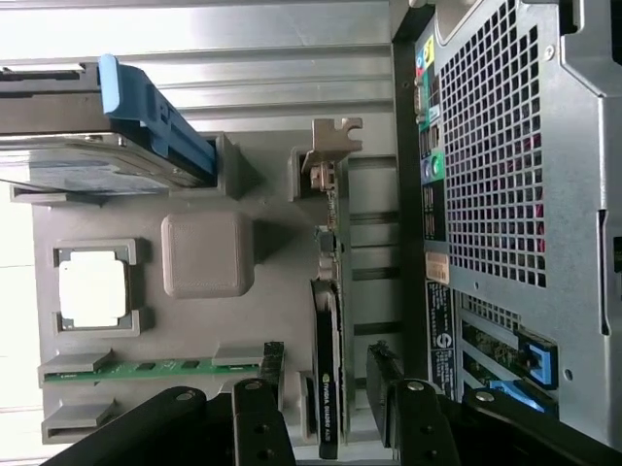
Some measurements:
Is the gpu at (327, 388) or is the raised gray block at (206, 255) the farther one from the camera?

The gpu.

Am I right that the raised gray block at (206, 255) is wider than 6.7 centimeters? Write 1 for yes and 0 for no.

0

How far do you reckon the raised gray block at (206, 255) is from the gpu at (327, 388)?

Roughly 10.8 centimeters.

